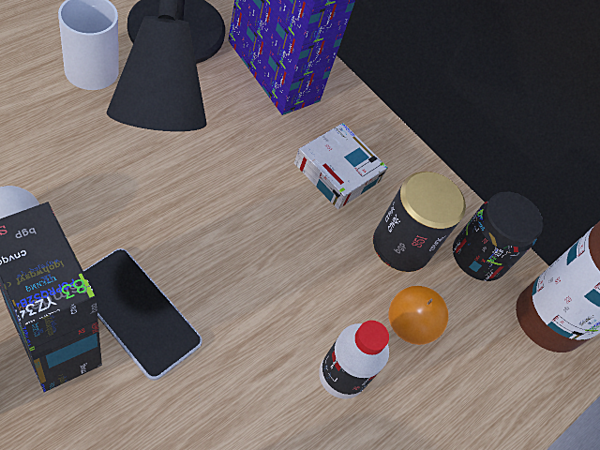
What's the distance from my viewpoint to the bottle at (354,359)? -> 67 cm
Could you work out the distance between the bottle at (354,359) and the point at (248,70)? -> 46 cm
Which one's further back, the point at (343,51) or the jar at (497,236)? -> the point at (343,51)
